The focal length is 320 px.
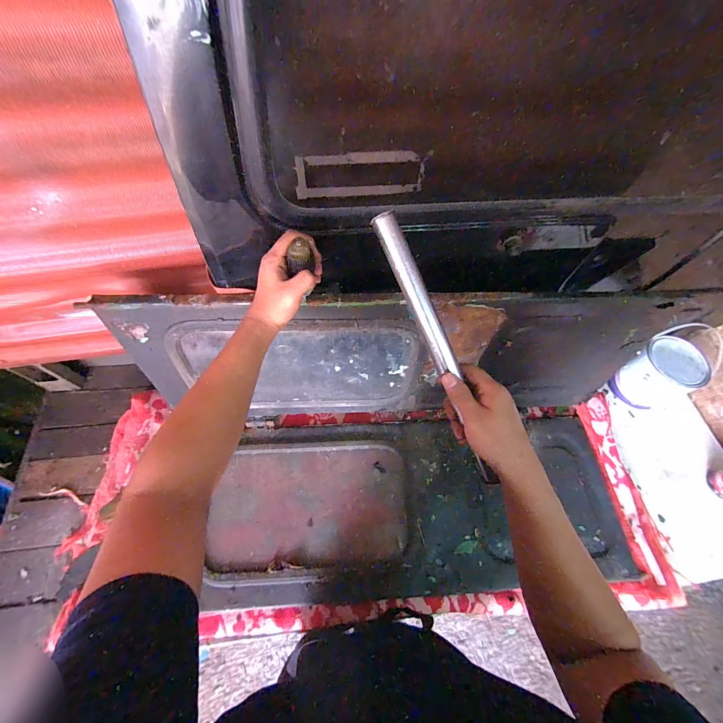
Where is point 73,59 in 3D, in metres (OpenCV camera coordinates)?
(-0.271, -0.284, 0.303)

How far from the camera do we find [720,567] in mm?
708

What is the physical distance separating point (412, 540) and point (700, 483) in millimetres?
739

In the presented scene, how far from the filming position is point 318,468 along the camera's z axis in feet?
2.41

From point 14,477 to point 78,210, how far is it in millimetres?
688

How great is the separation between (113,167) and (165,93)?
0.613 ft

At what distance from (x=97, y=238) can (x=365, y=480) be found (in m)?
0.65

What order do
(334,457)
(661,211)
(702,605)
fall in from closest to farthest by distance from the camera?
1. (661,211)
2. (334,457)
3. (702,605)

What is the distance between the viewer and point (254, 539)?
65.8cm

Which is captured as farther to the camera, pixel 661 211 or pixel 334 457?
pixel 334 457

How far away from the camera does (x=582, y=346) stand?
2.178ft

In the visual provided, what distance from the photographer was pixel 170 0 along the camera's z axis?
0.764 feet

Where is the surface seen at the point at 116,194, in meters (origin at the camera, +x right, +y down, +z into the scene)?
(-0.326, -0.221, 0.428)

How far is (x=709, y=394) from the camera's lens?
33.42 inches

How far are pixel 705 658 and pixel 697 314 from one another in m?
1.27

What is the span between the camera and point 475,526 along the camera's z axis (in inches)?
27.22

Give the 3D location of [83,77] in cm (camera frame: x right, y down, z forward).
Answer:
(-27.2, -27.9, 31.6)

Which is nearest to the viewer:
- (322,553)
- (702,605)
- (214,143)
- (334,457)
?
(214,143)

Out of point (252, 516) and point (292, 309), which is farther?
point (252, 516)

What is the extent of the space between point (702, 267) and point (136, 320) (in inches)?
51.55

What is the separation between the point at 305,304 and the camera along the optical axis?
509mm

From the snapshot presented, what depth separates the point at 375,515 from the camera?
0.70 metres
